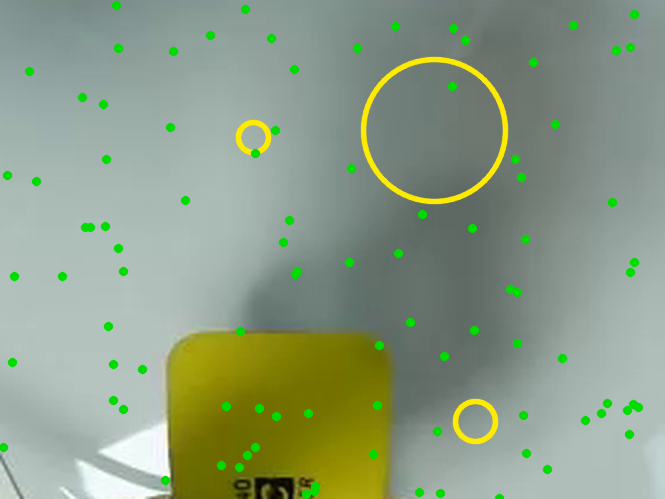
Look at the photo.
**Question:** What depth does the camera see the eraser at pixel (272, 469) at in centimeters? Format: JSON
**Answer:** {"estimate_cm": 9.2}

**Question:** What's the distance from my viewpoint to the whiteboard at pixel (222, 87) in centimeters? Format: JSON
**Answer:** {"estimate_cm": 17.8}

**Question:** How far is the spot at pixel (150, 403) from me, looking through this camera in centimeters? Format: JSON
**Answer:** {"estimate_cm": 15.9}

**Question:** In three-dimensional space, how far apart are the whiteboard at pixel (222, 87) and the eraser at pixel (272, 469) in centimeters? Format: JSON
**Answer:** {"estimate_cm": 13.7}

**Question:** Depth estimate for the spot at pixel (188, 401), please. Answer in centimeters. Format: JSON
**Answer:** {"estimate_cm": 9.5}

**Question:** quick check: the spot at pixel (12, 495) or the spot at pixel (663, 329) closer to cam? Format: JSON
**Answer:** {"estimate": "spot at pixel (12, 495)"}

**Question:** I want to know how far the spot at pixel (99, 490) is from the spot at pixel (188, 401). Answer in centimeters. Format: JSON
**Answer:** {"estimate_cm": 9.7}

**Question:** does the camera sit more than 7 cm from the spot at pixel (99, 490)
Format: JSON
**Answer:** {"estimate": true}

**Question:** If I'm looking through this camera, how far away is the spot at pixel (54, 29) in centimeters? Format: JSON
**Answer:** {"estimate_cm": 17.5}

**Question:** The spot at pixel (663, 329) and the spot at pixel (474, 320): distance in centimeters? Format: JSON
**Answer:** {"estimate_cm": 9.5}

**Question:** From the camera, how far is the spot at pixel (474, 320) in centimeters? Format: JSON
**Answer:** {"estimate_cm": 17.5}

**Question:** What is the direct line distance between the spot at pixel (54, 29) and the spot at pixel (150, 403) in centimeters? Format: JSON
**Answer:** {"estimate_cm": 15.7}

